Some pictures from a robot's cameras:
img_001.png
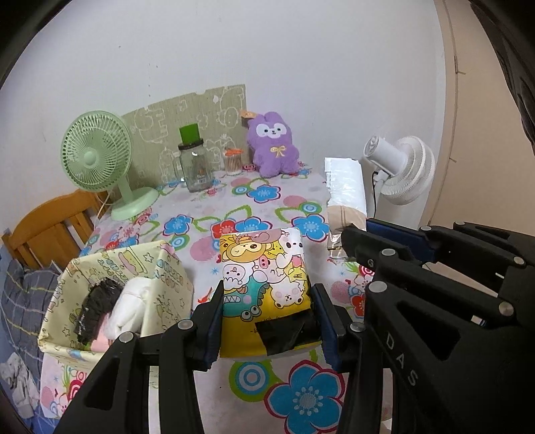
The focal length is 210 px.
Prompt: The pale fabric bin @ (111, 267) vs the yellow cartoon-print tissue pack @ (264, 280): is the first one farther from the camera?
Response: Yes

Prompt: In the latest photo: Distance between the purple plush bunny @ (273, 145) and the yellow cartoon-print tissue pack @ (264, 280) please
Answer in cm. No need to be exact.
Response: ~52 centimetres

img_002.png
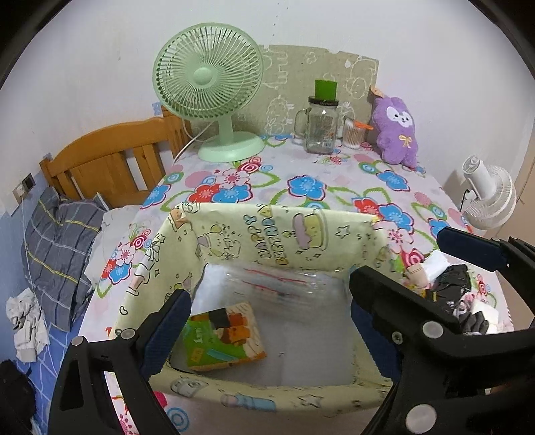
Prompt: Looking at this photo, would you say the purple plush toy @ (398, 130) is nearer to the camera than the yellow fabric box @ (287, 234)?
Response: No

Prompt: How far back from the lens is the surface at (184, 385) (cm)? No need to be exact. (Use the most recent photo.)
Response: ~8 centimetres

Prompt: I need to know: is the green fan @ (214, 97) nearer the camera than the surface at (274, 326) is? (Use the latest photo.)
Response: No

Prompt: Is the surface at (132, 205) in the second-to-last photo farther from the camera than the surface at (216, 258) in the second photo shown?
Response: Yes

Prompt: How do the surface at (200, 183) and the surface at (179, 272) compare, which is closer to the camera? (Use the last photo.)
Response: The surface at (179, 272)

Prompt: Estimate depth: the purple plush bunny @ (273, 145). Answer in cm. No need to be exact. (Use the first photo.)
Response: ~55 centimetres

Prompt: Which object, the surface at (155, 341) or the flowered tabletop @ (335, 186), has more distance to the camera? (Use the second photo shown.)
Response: The flowered tabletop @ (335, 186)

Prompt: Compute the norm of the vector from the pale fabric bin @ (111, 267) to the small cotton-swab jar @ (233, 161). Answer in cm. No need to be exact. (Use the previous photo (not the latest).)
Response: ~47 centimetres

